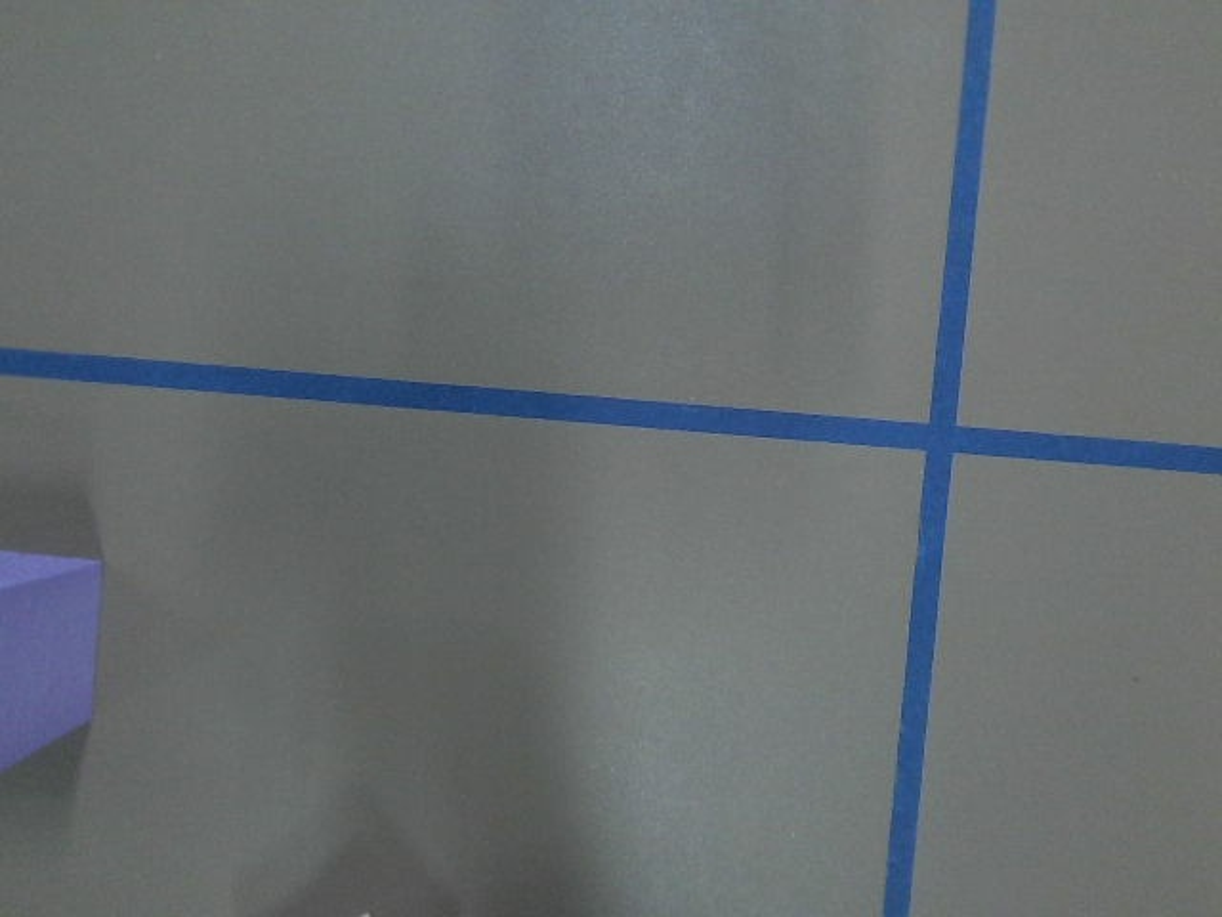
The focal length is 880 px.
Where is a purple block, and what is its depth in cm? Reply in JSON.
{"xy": [48, 593], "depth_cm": 30.0}
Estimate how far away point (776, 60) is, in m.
0.325
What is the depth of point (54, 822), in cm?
33.2
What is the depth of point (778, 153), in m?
0.326
